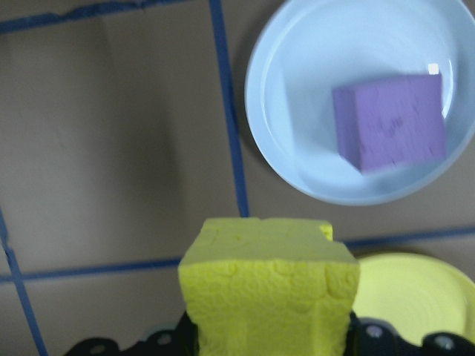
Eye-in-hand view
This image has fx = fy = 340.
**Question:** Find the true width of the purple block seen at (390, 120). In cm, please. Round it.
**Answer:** roughly 8 centimeters

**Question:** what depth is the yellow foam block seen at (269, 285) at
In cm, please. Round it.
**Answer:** roughly 11 centimeters

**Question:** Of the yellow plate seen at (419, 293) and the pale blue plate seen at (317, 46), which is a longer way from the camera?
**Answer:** the yellow plate

